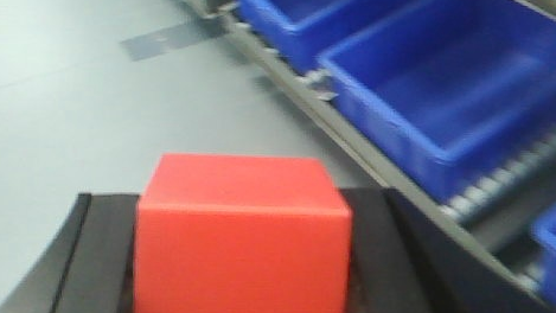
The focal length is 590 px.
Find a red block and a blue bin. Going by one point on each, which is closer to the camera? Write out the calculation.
Red block: at (240, 274), depth ~ 9.2 cm
Blue bin: at (464, 76), depth ~ 143.5 cm
Compare the depths: 9.2 < 143.5
Closer to the camera: red block
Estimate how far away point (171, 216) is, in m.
0.082
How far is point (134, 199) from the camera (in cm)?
10.2
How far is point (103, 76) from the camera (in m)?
1.692
